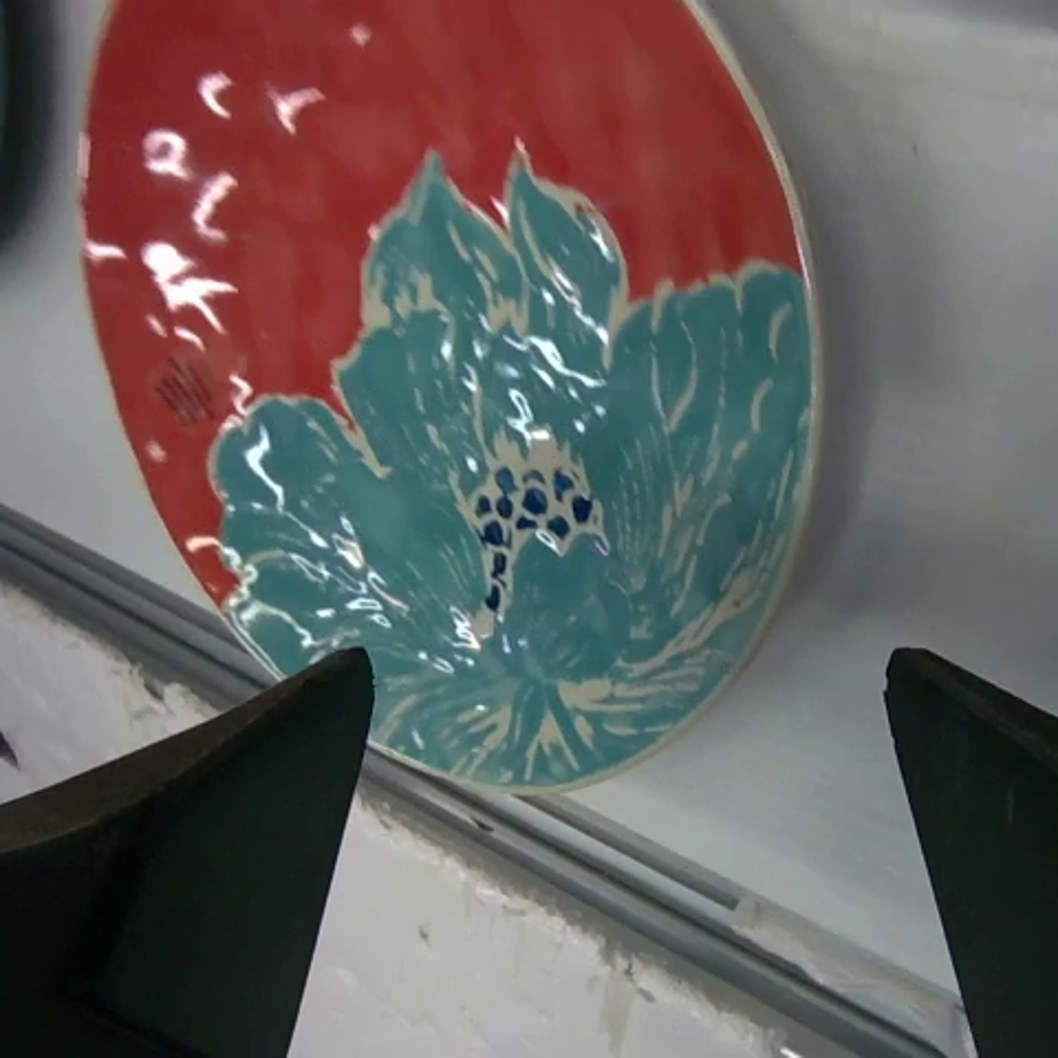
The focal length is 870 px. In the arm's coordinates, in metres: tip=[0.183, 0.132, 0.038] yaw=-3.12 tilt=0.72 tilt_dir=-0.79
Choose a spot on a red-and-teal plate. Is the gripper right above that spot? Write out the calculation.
Red-and-teal plate: pixel (472, 375)
Going straight down, the gripper lands at: (712, 601)
Gap right in the picture ≈ -0.067 m
Gap up in the picture ≈ 0.038 m
Picture right, in the arm's axes = (cos(yaw), sin(yaw)) = (cos(-3.12), sin(-3.12)) = (-1.000, -0.022)
Picture up, in the arm's axes = (-sin(yaw), cos(yaw)) = (0.022, -1.000)
Move = gap right × picture right + gap up × picture up = -0.067 × (-1.000, -0.022) + 0.038 × (0.022, -1.000) = (0.068, -0.037) m
New position = tip + move = (0.183, 0.132) + (0.068, -0.037) = (0.251, 0.095) m
Distance to move = √(0.068² + (-0.037)²) = 0.077 m
Lined up (within 0.02 m)? 0.077 ≥ 0.02, so no
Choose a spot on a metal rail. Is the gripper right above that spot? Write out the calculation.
Metal rail: pixel (120, 596)
Going straight down, the gripper lands at: (712, 601)
Gap right in the picture ≈ -0.263 m
Gap up in the picture ≈ -0.062 m
Picture right, in the arm's axes = (cos(yaw), sin(yaw)) = (cos(-3.12), sin(-3.12)) = (-1.000, -0.022)
Picture up, in the arm's axes = (-sin(yaw), cos(yaw)) = (0.022, -1.000)
Move = gap right × picture right + gap up × picture up = -0.263 × (-1.000, -0.022) + (-0.062) × (0.022, -1.000) = (0.262, 0.068) m
New position = tip + move = (0.183, 0.132) + (0.262, 0.068) = (0.445, 0.200) m
Distance to move = √(0.262² + 0.068²) = 0.271 m
Lined up (within 0.02 m)? 0.271 ≥ 0.02, so no
